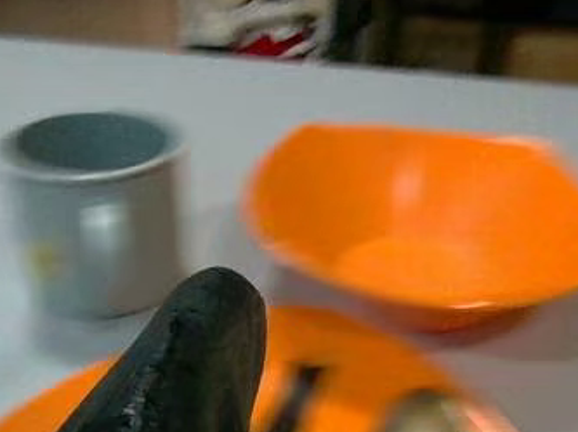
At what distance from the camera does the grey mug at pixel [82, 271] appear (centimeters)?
30.7

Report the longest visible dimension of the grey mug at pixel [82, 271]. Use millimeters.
101

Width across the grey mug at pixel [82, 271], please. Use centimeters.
6.6

